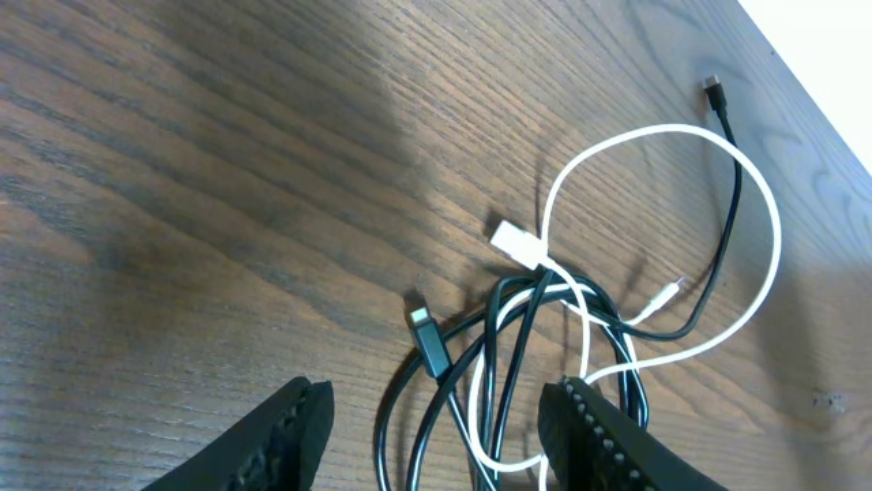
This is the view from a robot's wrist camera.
<question>Scanning the image like a line of English text, which would you come to first, the white plug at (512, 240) or the wood grain?</question>
<answer>The wood grain.</answer>
<question>Suppose a bug flipped the camera feed horizontally. Would the white plug then show up to the right or left of the wood grain?</question>
<answer>Left.</answer>
<question>If this photo were rotated 180 degrees, which would then sit nearer the bottom edge, the white plug or the wood grain?</question>
<answer>The wood grain.</answer>
